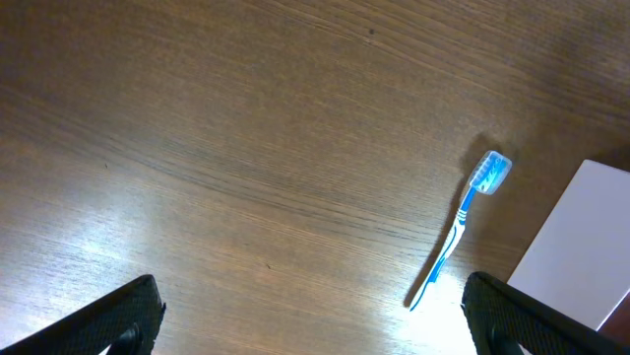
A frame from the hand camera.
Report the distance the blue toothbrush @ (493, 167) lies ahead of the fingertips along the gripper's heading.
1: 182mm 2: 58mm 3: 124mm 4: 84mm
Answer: 1
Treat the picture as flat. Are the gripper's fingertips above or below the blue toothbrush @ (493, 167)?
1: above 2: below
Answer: 2
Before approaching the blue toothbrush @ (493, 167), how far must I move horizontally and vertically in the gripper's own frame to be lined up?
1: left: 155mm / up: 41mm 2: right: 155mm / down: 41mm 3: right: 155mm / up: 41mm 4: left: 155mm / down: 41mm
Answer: 2
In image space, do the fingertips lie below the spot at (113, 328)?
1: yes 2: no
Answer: 2
